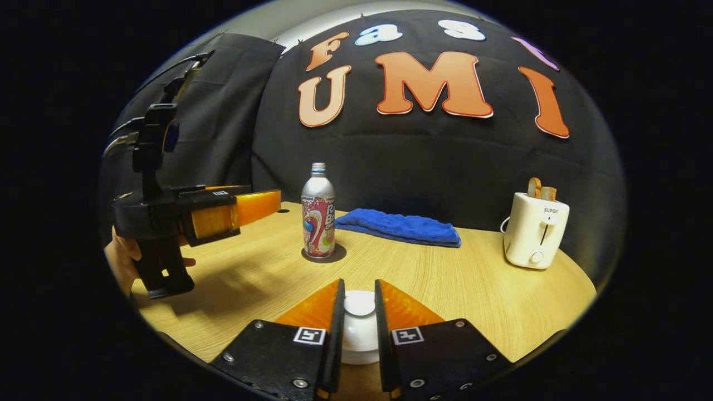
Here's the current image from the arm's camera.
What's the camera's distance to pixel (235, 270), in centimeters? It's roughly 25.0cm from the lens.
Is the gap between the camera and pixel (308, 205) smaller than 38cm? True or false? True
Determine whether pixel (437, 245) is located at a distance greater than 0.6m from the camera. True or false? False
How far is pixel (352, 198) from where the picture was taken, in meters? 0.632m.
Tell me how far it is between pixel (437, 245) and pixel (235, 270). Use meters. Close to 0.447m.
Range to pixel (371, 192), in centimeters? Maybe 59.4cm.
